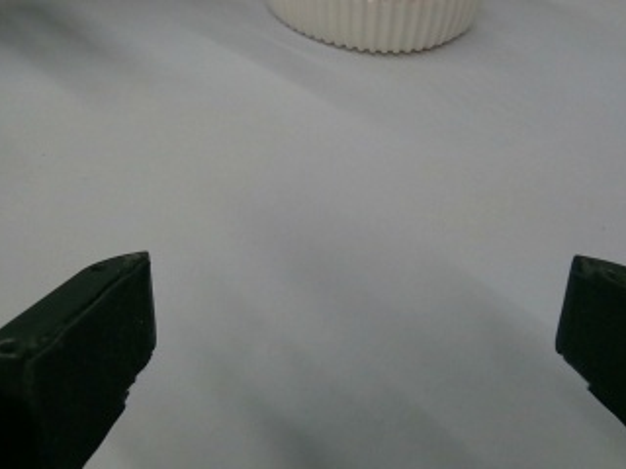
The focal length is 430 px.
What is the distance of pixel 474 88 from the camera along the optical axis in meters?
0.23

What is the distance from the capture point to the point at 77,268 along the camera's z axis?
163 mm

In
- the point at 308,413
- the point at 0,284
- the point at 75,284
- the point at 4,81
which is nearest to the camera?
the point at 75,284

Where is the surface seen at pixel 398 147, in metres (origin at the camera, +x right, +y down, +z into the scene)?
(0.040, -0.041, 0.202)

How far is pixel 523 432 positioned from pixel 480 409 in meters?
0.01

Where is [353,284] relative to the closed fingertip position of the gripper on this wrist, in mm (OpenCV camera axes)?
(6, 12, 43)

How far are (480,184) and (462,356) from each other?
0.08m

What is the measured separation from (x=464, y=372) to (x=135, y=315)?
101mm

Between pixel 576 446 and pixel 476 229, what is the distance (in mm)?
80

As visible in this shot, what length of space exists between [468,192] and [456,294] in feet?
0.17

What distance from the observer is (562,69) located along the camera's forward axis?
241 millimetres

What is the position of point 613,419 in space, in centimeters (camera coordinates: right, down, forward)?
(8.8, 5.4, 12.4)

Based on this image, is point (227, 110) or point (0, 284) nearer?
point (0, 284)

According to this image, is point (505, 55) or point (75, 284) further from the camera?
point (505, 55)

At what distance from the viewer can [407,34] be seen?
24.3cm

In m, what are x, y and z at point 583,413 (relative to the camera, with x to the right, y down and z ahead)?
(0.081, 0.053, 0.126)

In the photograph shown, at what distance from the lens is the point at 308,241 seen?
0.17 m

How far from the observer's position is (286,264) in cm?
16.2

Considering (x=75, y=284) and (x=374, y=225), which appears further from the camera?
(x=374, y=225)

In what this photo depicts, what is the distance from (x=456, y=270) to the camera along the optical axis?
6.22 inches

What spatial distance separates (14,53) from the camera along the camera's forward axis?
0.877 ft

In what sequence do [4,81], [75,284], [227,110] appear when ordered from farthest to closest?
[4,81]
[227,110]
[75,284]

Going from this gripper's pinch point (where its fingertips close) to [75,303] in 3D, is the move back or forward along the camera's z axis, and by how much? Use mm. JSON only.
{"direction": "back", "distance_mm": 45}

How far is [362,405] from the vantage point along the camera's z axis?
129 millimetres

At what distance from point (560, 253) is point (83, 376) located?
162mm

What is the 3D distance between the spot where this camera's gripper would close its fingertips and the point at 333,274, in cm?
4.7

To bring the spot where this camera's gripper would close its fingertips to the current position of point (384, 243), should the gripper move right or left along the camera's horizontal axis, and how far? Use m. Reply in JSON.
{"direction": "right", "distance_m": 0.019}
